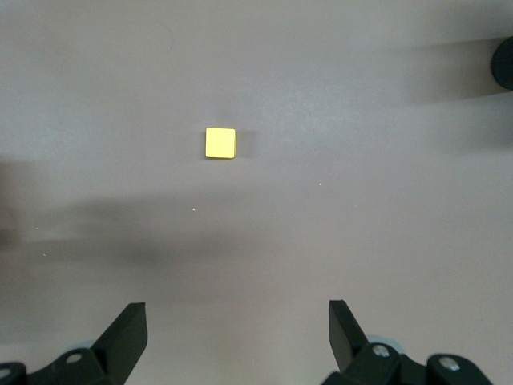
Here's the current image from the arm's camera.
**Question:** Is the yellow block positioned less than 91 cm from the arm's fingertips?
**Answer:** yes

